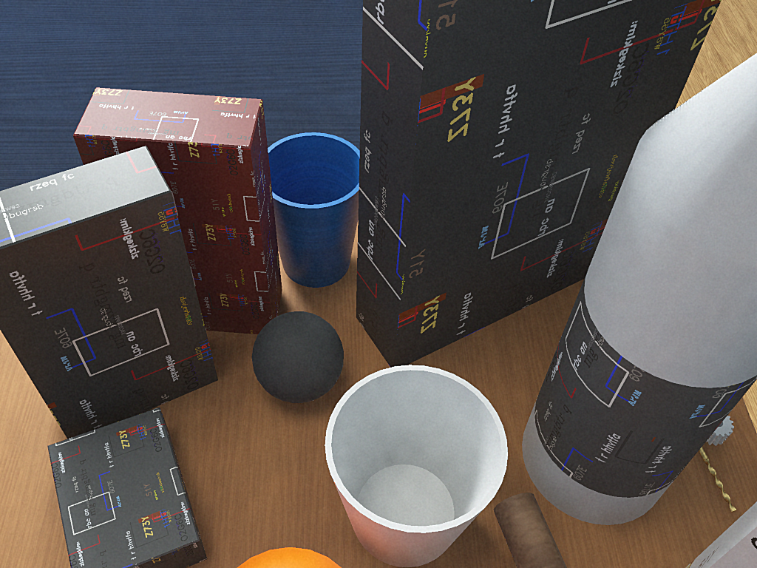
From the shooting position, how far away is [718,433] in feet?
1.529

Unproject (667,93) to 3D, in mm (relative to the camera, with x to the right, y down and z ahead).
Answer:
(164, -108, 430)

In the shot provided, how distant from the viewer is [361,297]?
498 millimetres

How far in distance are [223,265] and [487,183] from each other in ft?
0.550

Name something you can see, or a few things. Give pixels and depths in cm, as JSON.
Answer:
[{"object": "cup", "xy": [414, 460], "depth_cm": 45.1}]

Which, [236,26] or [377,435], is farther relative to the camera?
[236,26]

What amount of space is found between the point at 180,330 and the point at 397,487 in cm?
15.6

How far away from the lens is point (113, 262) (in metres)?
0.371

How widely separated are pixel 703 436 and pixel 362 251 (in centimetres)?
21.4

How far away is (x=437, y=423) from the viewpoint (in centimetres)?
42.2

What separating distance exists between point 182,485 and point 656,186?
290 mm

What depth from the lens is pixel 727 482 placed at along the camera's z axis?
459 millimetres

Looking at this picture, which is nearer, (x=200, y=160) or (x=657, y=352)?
(x=657, y=352)

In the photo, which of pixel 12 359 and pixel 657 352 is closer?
pixel 657 352

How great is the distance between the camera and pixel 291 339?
0.445m

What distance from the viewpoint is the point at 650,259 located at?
11.27 inches

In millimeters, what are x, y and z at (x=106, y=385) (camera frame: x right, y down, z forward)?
(-157, 59, 436)

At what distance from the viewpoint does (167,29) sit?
2.638ft
